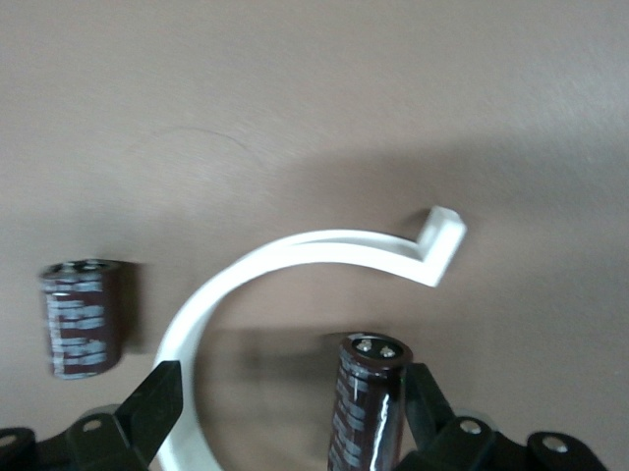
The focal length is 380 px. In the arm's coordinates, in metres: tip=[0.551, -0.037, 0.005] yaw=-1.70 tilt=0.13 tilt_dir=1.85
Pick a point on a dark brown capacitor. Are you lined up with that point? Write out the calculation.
Dark brown capacitor: at (369, 407)
Going straight down, the gripper lands at: (298, 369)
Error right in the picture ≈ 0.032 m
Error up in the picture ≈ 0.001 m
Picture right, in the arm's axes = (cos(yaw), sin(yaw)) = (cos(-1.70), sin(-1.70)) = (-0.129, -0.992)
Picture up, in the arm's axes = (-sin(yaw), cos(yaw)) = (0.992, -0.129)
Move = error right × picture right + error up × picture up = 0.032 × (-0.129, -0.992) + 0.001 × (0.992, -0.129) = (-0.003, -0.032) m
New position = tip + move = (0.551, -0.037) + (-0.003, -0.032) = (0.548, -0.069) m
Length of the move = √((-0.003)² + (-0.032)²) = 0.032 m
Lined up (within 0.02 m)? 0.032 ≥ 0.02, so no
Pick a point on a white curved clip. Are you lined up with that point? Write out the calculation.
White curved clip: at (294, 254)
Going straight down, the gripper lands at: (298, 369)
Error right in the picture ≈ 0.005 m
Error up in the picture ≈ 0.059 m
Picture right, in the arm's axes = (cos(yaw), sin(yaw)) = (cos(-1.70), sin(-1.70)) = (-0.129, -0.992)
Picture up, in the arm's axes = (-sin(yaw), cos(yaw)) = (0.992, -0.129)
Move = error right × picture right + error up × picture up = 0.005 × (-0.129, -0.992) + 0.059 × (0.992, -0.129) = (0.058, -0.013) m
New position = tip + move = (0.551, -0.037) + (0.058, -0.013) = (0.609, -0.050) m
Length of the move = √(0.058² + (-0.013)²) = 0.059 m
Lined up (within 0.02 m)? 0.059 ≥ 0.02, so no
